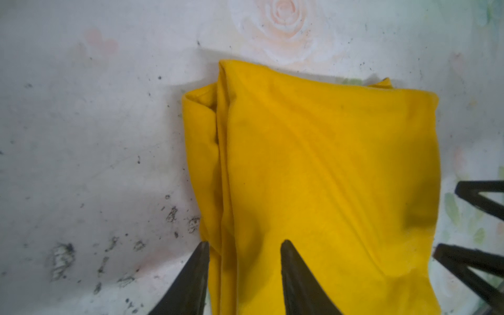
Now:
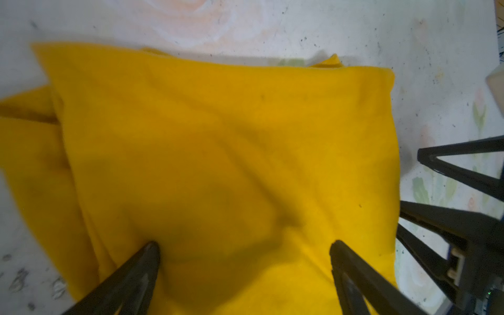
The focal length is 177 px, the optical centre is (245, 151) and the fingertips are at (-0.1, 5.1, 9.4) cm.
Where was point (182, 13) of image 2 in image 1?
[282, 40]
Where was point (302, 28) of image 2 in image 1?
[362, 55]
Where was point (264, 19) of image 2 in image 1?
[335, 47]
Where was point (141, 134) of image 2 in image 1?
[263, 124]
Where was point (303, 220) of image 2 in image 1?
[360, 208]
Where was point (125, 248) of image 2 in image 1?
[243, 208]
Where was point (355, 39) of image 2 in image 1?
[402, 66]
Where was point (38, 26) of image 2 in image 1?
[201, 44]
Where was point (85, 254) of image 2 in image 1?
[213, 205]
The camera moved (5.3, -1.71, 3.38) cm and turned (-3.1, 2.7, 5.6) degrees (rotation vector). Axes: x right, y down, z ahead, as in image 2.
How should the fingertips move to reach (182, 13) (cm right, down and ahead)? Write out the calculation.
In image 1: (282, 40)
Lens distortion: small
With the camera's turn undone = (282, 40) rotated by (3.1, -2.7, -5.6) degrees = (263, 24)
Shift in x = 263 - 182 = 81 px
Pixels from centre = 263 - 245 = 18 px
Depth = (focal length * move right - pixels from centre * move ahead) / shift = (177 * 5.3 - 18 * 3.38) / 81 = (938.1 - 60.84) / 81 = 877.26 / 81 = 10.8 cm
Right of the camera: about -3.8 cm
Down from the camera: about -7.9 cm
Offset = (right, down, depth) - fingertips = (-3.8, -7.9, 10.8) - (-0.1, 5.1, 9.4) = (-3.7, -13.0, 1.4) cm
Between the fingers? no
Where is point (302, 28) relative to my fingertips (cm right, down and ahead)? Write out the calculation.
In image 1: (362, 55)
Lens distortion: small
With the camera's turn undone = (362, 55) rotated by (3.1, -2.7, -5.6) degrees = (344, 34)
Shift in x = 344 - 302 = 42 px
Pixels from centre = 344 - 245 = 99 px
Depth = (focal length * move right - pixels from centre * move ahead) / shift = (177 * 5.3 - 99 * 3.38) / 42 = (938.1 - 334.62) / 42 = 603.48 / 42 = 14.4 cm
Right of the camera: about 4.6 cm
Down from the camera: about -9.4 cm
Offset = (right, down, depth) - fingertips = (4.6, -9.4, 14.4) - (-0.1, 5.1, 9.4) = (4.7, -14.5, 5.0) cm
Between the fingers? no
